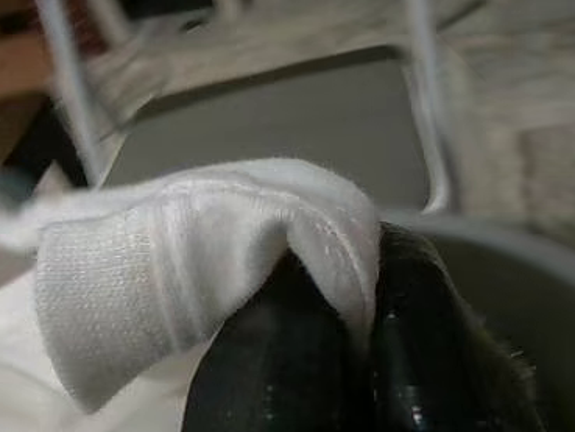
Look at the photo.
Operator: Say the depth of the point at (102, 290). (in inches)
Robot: Approx. 2.9 in.
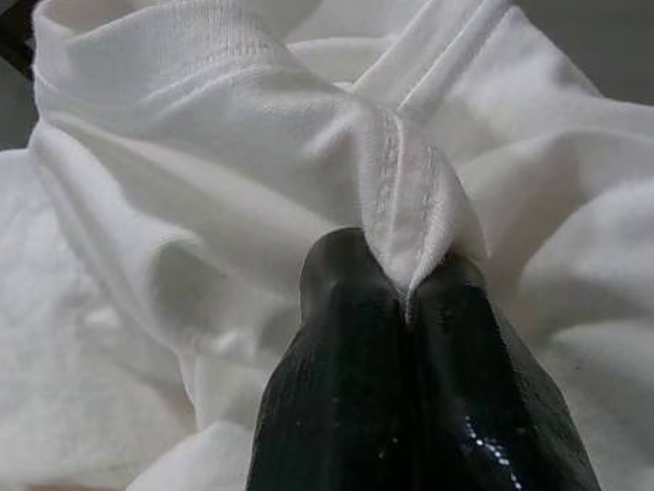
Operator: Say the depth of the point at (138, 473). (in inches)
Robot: Approx. 5.4 in.
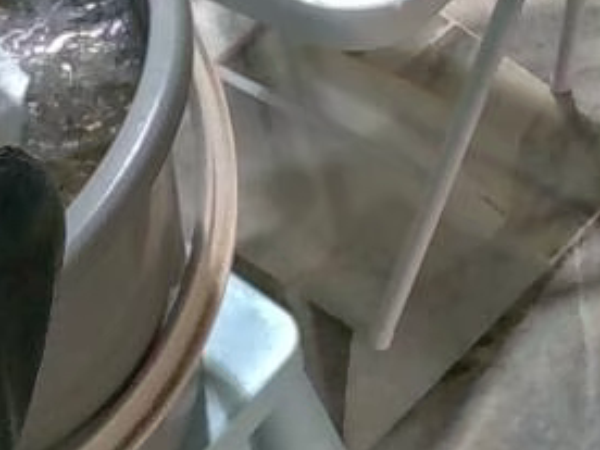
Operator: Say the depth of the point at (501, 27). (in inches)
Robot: Approx. 28.0 in.
